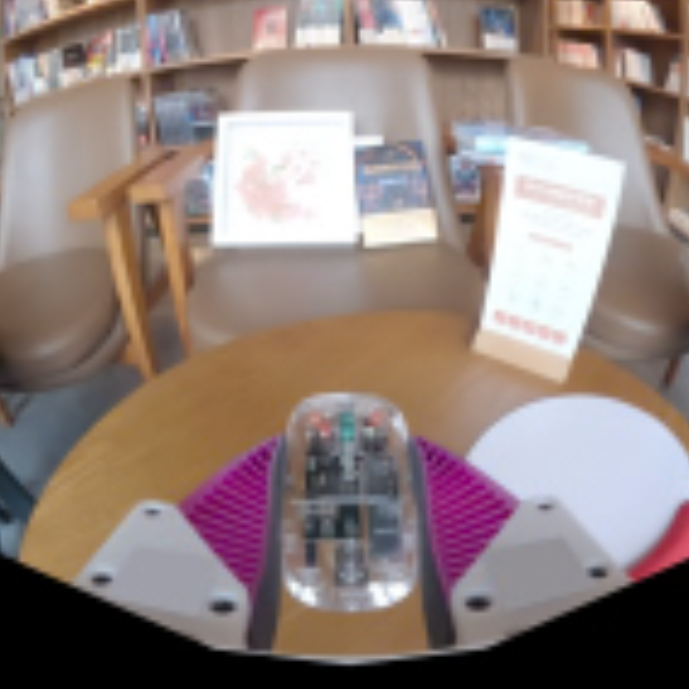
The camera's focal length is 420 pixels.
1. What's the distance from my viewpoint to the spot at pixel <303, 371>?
Approx. 42.0 centimetres.
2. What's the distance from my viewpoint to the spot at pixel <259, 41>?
Approx. 154.0 centimetres.
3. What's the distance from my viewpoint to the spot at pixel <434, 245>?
Approx. 83.7 centimetres.
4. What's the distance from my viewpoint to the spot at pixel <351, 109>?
Approx. 84.2 centimetres.
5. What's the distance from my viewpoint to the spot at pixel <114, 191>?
Approx. 59.3 centimetres.
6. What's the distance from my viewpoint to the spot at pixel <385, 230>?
Approx. 83.3 centimetres.
